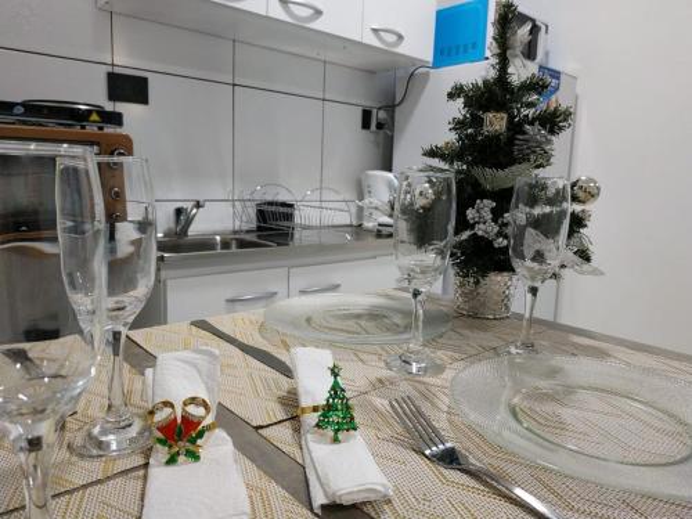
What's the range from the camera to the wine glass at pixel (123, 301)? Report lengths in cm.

47.6 cm

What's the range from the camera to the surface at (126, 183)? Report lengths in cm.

46.8 cm

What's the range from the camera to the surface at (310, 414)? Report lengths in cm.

48.9 cm

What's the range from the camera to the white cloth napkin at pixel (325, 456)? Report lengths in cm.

44.2 cm

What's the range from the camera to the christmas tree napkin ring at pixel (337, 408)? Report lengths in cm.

47.6 cm

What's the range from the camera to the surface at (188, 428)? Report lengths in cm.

44.4 cm

